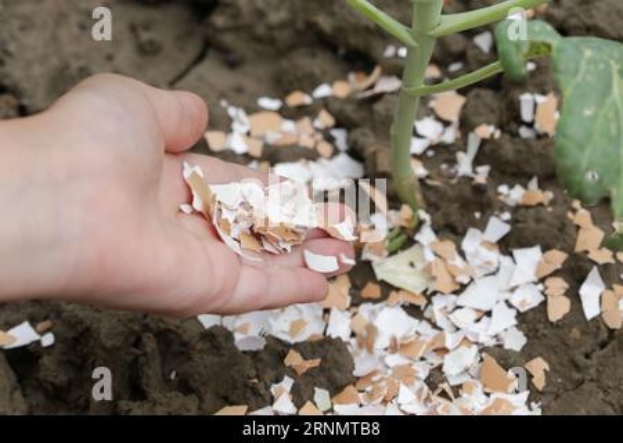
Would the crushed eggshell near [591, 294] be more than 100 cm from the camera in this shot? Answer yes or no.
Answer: no
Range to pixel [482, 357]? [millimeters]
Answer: 564 mm
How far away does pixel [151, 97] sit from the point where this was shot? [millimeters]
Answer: 543 mm
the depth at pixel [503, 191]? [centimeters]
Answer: 60.8 cm
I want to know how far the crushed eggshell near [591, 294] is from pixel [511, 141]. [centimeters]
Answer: 8.0 cm
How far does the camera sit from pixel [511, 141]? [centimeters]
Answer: 61.3 cm
